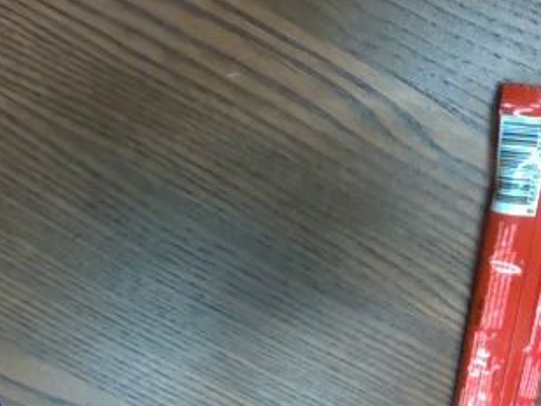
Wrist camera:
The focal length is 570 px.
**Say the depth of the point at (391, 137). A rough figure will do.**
195 mm.

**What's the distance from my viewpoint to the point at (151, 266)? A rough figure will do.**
216 mm.

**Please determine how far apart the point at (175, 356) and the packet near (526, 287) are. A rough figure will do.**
135 mm.

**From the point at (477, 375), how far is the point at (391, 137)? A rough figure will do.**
95 mm.

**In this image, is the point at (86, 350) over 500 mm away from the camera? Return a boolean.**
False

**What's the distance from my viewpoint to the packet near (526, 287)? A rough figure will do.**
195 mm.

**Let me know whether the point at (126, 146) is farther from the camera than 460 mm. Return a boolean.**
False

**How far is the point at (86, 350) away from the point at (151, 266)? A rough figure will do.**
47 mm.

